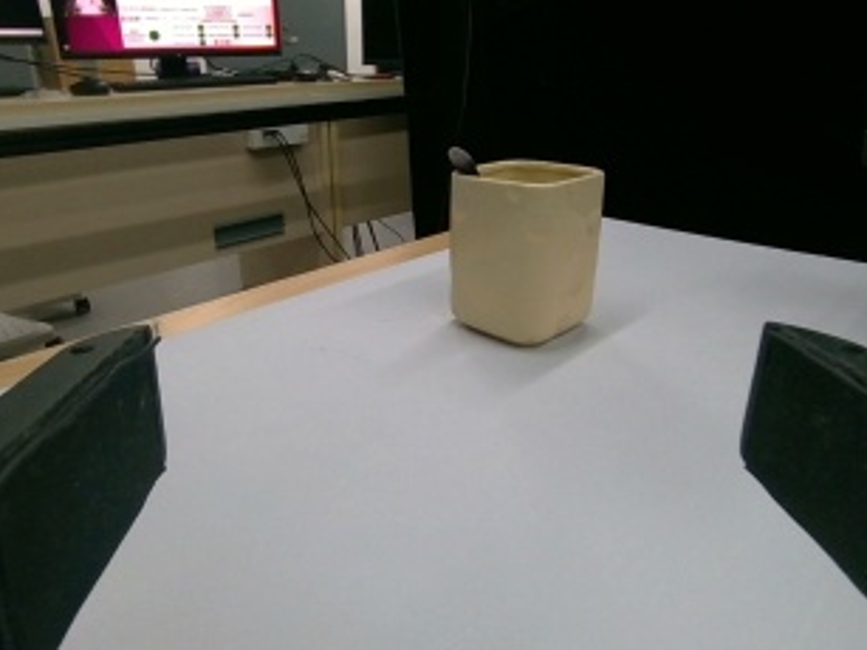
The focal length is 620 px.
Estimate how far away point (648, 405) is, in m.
0.338
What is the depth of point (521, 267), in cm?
38.2
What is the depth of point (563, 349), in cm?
40.8
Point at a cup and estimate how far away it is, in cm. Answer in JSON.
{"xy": [526, 204], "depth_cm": 36.8}
